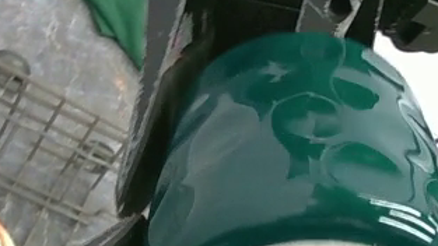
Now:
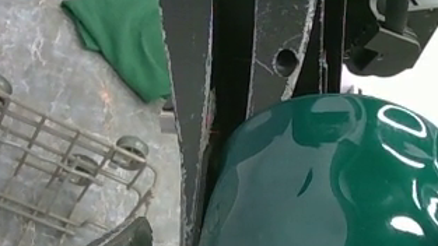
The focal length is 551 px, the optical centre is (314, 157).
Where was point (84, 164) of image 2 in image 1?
[101, 151]
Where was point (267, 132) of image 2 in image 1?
moved
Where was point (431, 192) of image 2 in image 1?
moved
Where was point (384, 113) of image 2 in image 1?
moved
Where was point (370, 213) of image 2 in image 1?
moved
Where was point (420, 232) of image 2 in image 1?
moved
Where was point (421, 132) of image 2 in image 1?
moved
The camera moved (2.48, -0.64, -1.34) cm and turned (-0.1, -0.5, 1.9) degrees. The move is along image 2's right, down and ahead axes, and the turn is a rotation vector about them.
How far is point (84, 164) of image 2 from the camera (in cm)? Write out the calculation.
Same point in image 1: (101, 151)
Lens distortion: small
Without the rotation = (101, 151) rotated by (0.1, 0.5, -1.9) degrees = (106, 157)
Parallax in x = 106 - 84 = 22 px
Pixels from centre = 106 - 314 = -208 px
Depth = (focal length * move right - pixels from centre * move ahead) / parallax = (551 * 2.48 - (-208) * (-1.34)) / 22 = (1366.48 - 278.72) / 22 = 1087.76 / 22 = 49.4 cm
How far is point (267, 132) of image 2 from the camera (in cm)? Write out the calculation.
Same point in image 1: it moved, so can't triangulate
Depth by eye: about 16.1 cm
